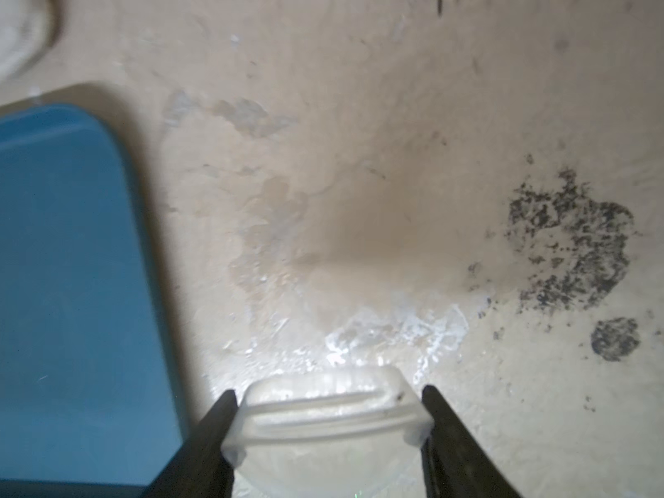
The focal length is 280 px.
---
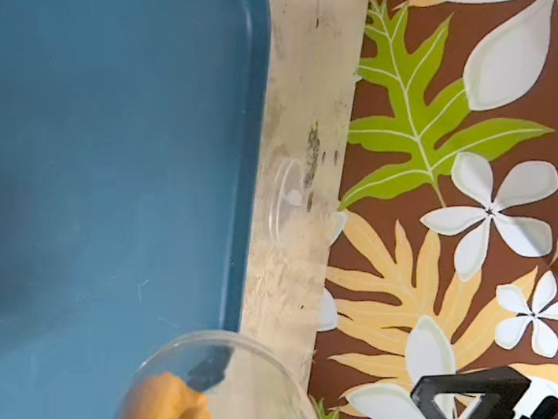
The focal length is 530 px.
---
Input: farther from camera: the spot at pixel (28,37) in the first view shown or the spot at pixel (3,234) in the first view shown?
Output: spot at pixel (3,234) in the first view shown
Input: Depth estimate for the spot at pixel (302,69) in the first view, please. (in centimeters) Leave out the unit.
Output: 12.7
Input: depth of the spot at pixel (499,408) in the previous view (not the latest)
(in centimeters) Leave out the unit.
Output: 13.7
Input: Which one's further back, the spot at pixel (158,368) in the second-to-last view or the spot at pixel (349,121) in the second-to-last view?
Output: spot at pixel (158,368) in the second-to-last view
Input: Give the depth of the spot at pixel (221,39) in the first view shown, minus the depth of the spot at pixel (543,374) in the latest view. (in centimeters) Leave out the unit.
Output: -54.6
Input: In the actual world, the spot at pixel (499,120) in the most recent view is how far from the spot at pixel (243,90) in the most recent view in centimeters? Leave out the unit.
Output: 45.5
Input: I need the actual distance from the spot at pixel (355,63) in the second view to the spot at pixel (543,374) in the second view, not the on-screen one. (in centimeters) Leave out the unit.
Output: 42.1
